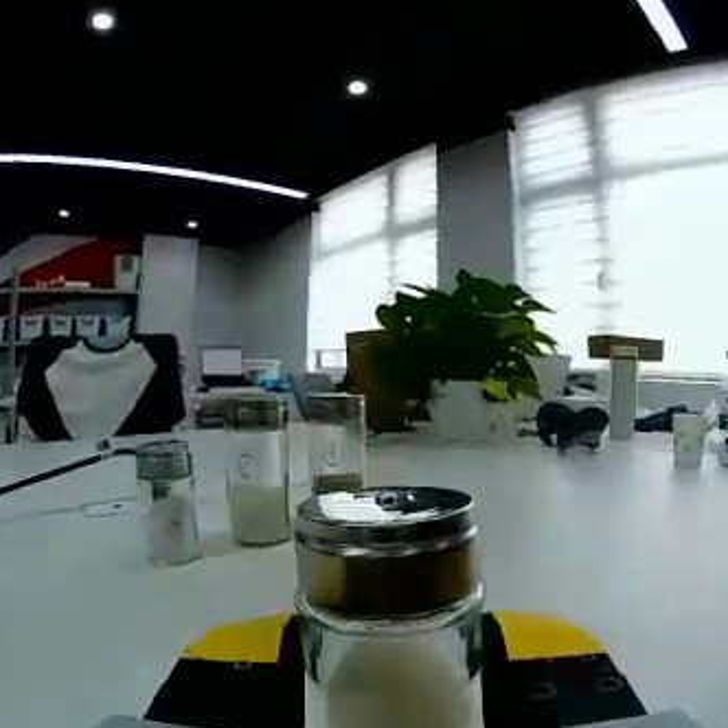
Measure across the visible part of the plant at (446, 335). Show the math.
Actual span ~ 35.7 cm
Edge pixels: (382, 335), (544, 335)
Apparent span = 544 - 382 = 162 px
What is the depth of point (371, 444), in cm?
94.1
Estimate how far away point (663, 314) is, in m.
2.043
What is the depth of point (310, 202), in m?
4.296
